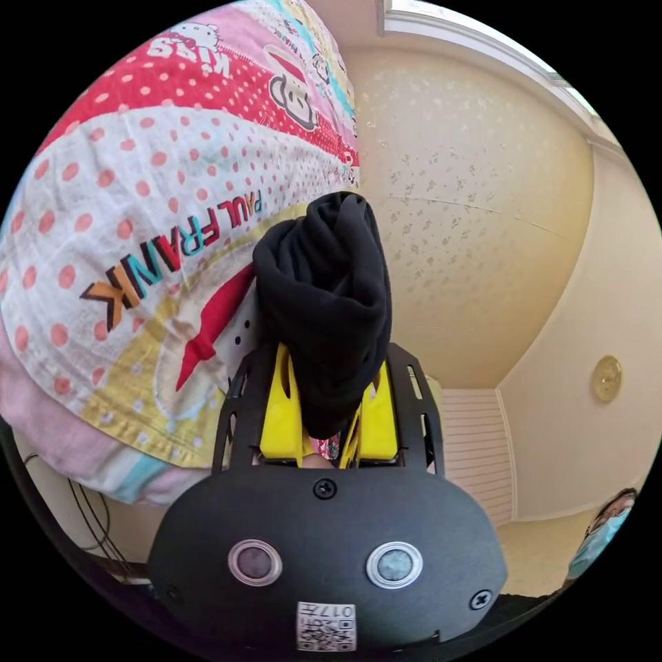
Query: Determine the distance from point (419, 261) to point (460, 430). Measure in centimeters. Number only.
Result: 228.7
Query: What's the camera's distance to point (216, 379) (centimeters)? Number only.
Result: 12.0
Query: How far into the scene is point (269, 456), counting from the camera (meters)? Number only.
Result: 0.061
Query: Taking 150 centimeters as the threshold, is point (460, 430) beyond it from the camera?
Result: Yes.
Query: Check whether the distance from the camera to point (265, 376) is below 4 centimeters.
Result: No.
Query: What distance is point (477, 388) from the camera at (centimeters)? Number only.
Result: 250.2
